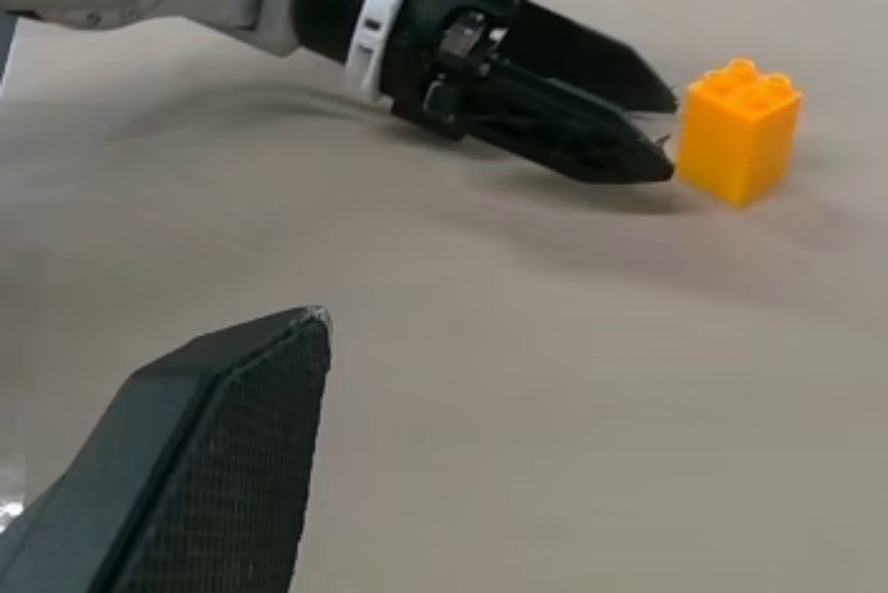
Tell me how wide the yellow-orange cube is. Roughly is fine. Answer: approx. 0.04 metres
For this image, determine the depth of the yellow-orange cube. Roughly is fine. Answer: approx. 0.35 metres
